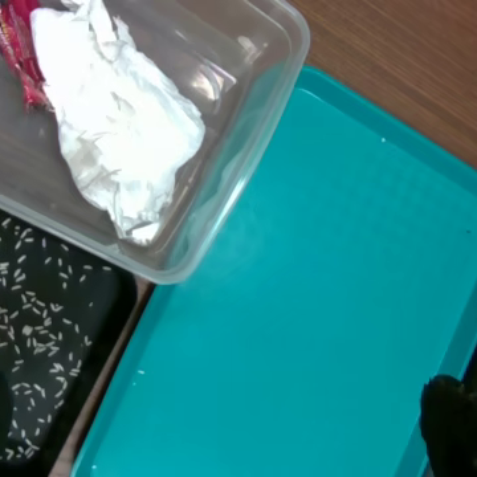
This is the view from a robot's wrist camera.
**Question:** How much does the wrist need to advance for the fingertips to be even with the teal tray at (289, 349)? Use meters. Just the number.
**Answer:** 0.226

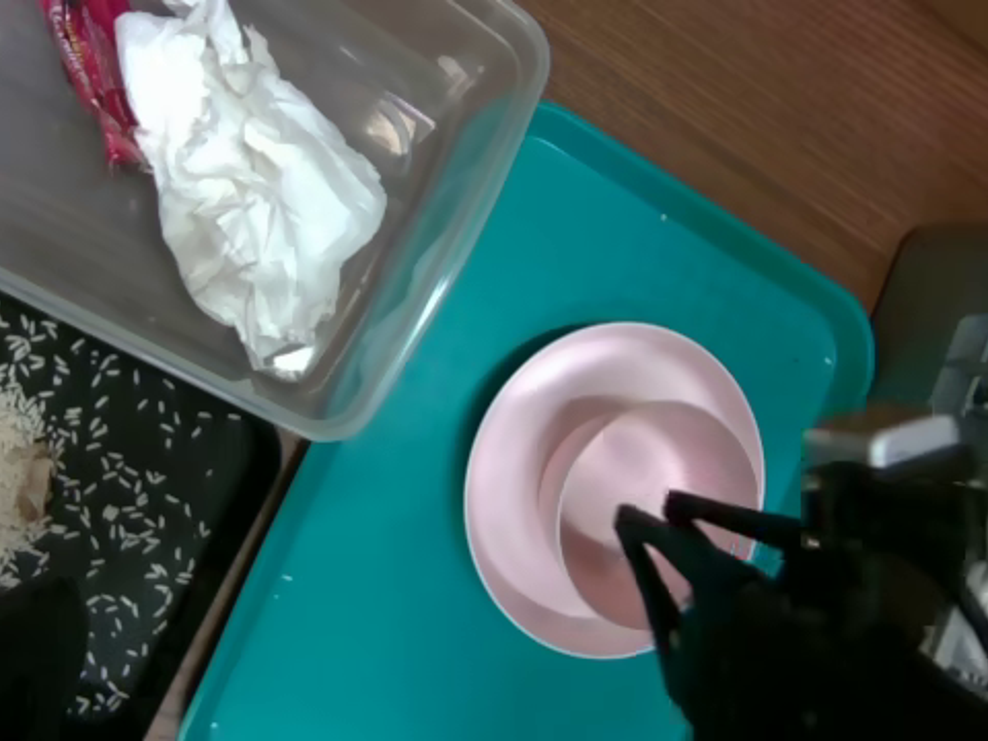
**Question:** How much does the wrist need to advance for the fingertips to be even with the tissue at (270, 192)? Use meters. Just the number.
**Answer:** 0.235

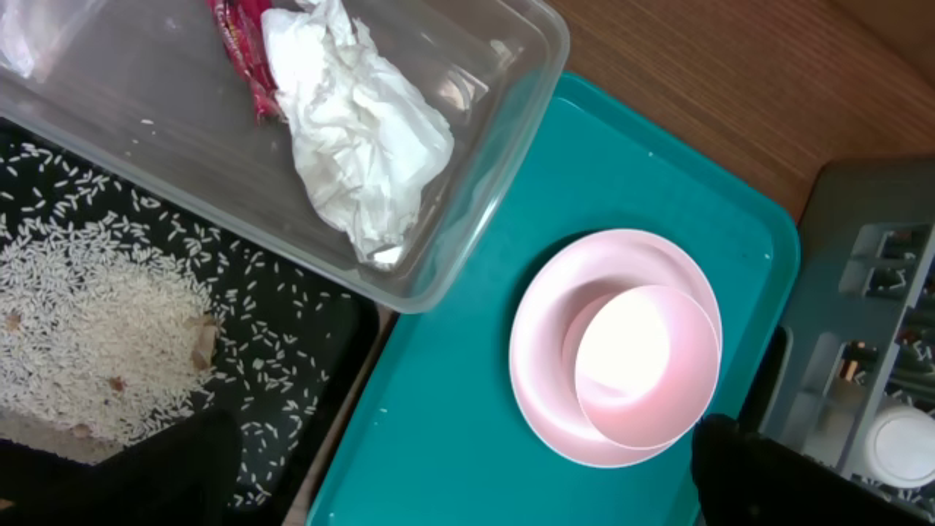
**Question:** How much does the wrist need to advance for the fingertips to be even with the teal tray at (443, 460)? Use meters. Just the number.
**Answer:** 0.186

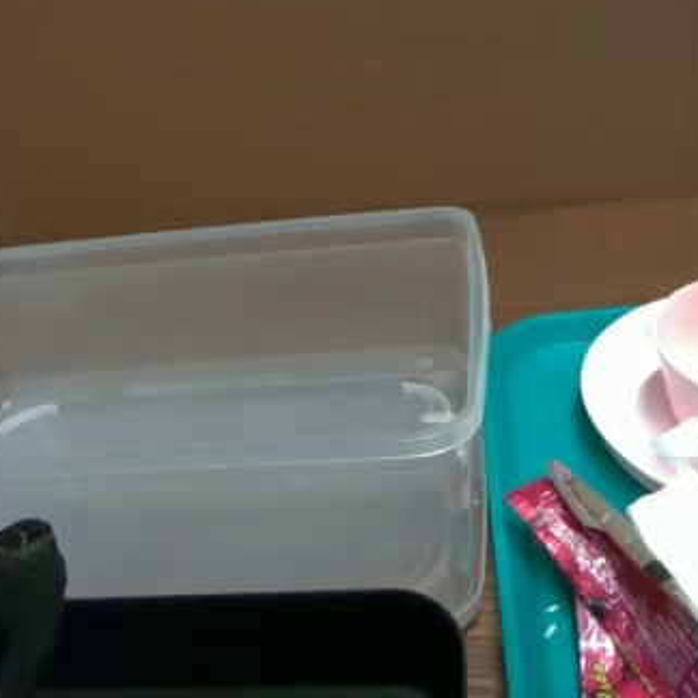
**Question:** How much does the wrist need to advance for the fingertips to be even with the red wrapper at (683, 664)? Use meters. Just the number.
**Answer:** 0.078

